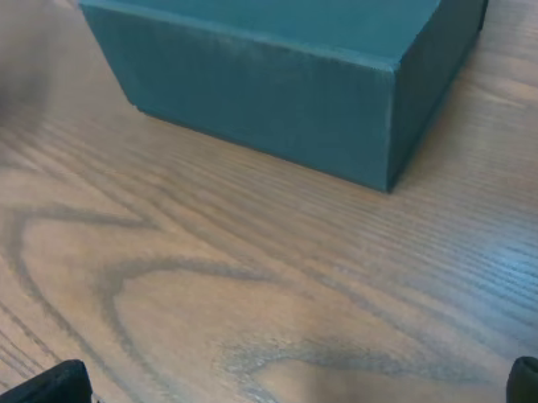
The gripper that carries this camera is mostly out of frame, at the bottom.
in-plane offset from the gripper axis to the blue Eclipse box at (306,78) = 0.2 inches right and 2.2 inches up
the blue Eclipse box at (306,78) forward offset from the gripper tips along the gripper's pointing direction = 5.7 inches
